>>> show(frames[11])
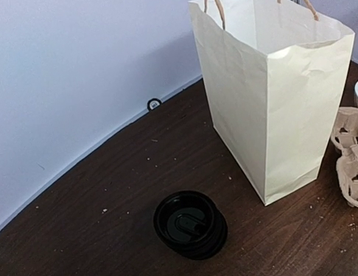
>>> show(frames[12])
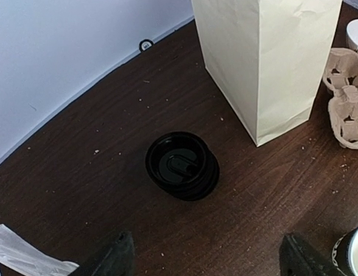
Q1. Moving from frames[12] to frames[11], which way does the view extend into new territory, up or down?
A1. up

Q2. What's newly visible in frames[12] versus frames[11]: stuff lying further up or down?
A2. down

